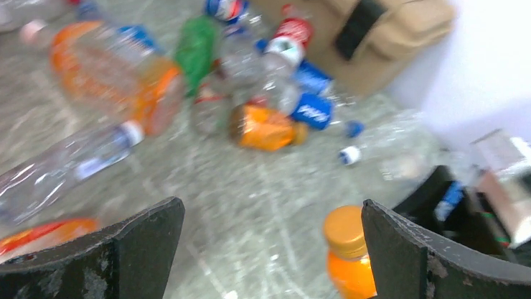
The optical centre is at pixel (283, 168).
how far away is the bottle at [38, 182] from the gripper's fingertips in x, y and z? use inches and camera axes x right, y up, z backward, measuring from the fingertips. -9.9, 0.1, -6.8
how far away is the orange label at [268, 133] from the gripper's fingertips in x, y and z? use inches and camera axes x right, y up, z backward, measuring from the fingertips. -0.7, 2.8, -12.6
